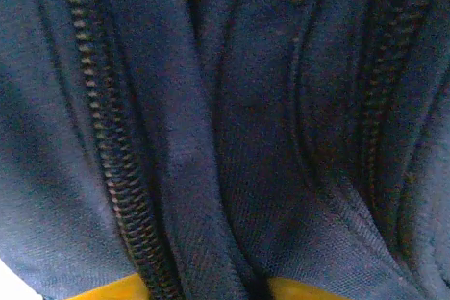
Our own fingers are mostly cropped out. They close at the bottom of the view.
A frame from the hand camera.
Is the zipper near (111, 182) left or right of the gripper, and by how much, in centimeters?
left: 2.1 cm

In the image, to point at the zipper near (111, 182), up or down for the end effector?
up

